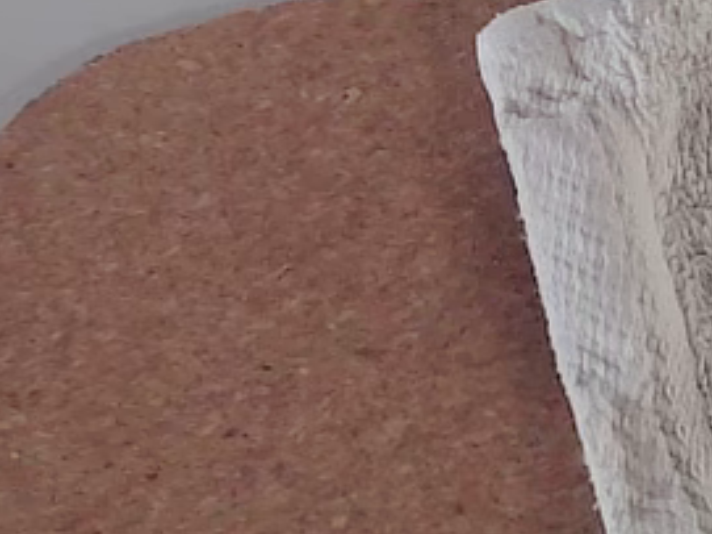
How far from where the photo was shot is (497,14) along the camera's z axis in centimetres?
20.7

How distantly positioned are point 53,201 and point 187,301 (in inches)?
0.95

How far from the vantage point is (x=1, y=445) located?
7.33 inches

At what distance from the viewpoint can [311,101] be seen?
0.663 feet

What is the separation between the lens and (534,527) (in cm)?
18.1

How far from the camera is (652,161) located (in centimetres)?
19.4

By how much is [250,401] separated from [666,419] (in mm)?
54

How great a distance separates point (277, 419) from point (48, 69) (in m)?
0.063

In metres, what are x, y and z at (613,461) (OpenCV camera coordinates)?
(0.033, 0.025, 0.182)

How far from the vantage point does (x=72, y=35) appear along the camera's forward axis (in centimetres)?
20.9

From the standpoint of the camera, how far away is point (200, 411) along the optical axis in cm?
18.7

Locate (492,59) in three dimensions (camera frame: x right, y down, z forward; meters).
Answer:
(0.019, -0.029, 0.199)

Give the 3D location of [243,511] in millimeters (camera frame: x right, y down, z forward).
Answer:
(-14, 31, 183)

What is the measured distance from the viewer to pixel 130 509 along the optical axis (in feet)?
0.601

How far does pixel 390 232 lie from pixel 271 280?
0.056 ft

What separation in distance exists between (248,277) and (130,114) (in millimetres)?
30

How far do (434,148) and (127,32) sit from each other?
48mm

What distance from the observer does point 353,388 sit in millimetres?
188
